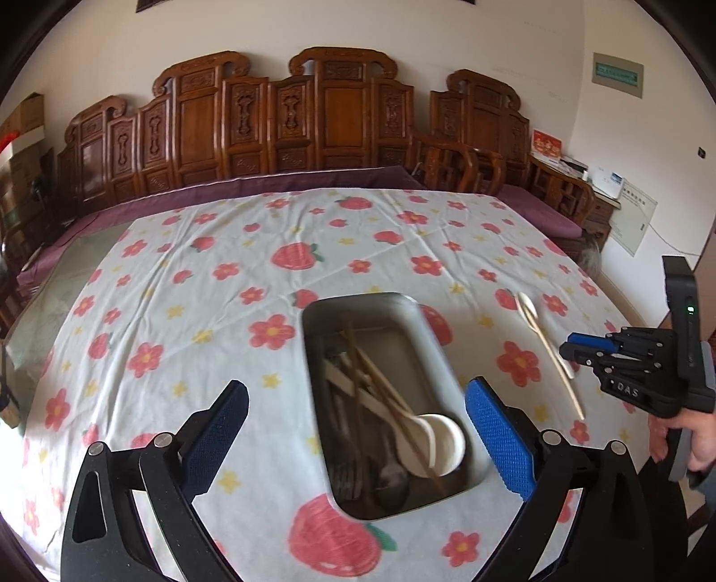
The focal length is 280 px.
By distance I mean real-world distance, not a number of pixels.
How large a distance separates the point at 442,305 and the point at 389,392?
0.160m

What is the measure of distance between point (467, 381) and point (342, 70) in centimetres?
136.6

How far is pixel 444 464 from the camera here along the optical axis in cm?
18.5

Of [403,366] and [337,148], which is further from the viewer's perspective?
[337,148]

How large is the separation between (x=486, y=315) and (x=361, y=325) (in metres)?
0.179

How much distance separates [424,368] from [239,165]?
4.083 feet

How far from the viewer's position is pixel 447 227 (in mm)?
547

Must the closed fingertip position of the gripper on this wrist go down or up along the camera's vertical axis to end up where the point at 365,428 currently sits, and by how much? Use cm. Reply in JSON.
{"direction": "down", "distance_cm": 7.6}

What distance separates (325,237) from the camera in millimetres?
475

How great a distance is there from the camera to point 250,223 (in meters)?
0.507

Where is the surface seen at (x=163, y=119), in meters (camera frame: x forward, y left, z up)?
(0.847, 0.941, 0.895)

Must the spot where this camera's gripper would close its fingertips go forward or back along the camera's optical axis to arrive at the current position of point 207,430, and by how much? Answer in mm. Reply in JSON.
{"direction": "back", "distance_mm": 56}

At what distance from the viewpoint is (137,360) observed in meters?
0.255

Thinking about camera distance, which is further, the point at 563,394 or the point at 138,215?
the point at 138,215

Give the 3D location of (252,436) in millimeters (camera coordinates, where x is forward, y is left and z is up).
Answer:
(218, 96, -120)

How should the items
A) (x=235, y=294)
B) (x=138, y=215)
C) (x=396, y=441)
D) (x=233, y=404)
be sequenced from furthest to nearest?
(x=138, y=215), (x=235, y=294), (x=396, y=441), (x=233, y=404)

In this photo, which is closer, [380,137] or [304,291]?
[304,291]

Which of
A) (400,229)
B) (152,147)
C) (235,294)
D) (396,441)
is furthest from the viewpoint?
(152,147)

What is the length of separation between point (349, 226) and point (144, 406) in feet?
1.471

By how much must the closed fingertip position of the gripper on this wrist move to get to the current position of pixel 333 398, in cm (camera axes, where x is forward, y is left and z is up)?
(11.5, 2.3, -5.2)

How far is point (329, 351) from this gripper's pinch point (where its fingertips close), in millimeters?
168

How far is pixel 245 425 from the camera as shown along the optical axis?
225mm

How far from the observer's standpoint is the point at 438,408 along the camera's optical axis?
0.249m

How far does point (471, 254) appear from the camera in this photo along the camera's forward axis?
47.2 cm

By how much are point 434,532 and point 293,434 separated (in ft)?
0.503

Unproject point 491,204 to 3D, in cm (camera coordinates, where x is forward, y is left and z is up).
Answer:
(70.7, -39.5, 29.5)

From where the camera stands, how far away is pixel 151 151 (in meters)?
0.908
